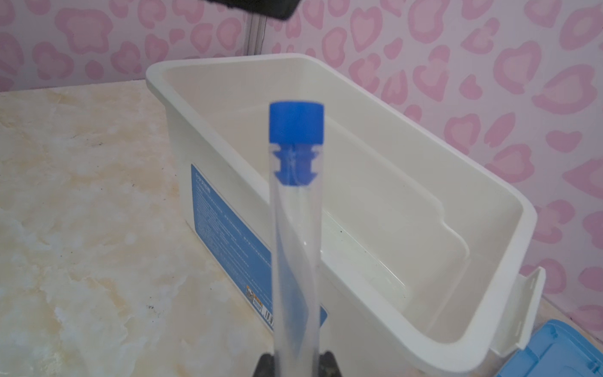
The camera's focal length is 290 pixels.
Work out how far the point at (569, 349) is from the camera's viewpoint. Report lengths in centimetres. 38.7 centimetres
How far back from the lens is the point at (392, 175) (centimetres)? 36.3 centimetres
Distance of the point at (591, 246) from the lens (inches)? 16.9 inches
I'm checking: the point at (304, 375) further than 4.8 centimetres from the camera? yes
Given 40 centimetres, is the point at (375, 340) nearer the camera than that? yes
